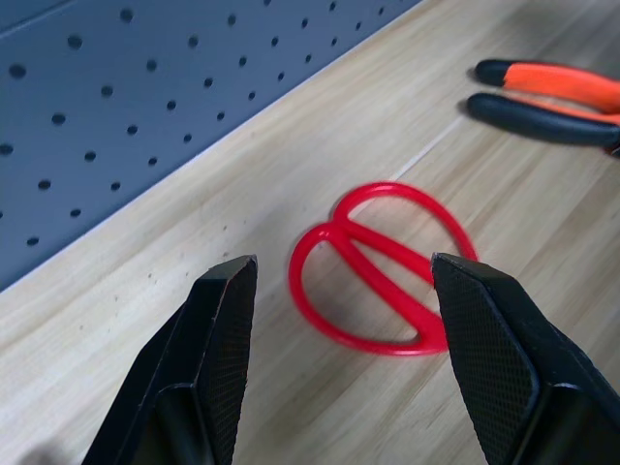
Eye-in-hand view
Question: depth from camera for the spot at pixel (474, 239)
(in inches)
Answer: 7.8 inches.

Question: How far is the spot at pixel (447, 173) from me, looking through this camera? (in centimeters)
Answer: 22.0 centimeters.

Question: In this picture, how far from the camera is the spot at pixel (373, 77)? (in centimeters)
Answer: 26.7 centimeters.

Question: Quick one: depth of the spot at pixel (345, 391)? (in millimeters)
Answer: 163 millimeters.

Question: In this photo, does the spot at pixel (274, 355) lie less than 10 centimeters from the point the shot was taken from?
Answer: No.

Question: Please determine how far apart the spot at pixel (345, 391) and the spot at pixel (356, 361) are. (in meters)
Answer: 0.014 meters.

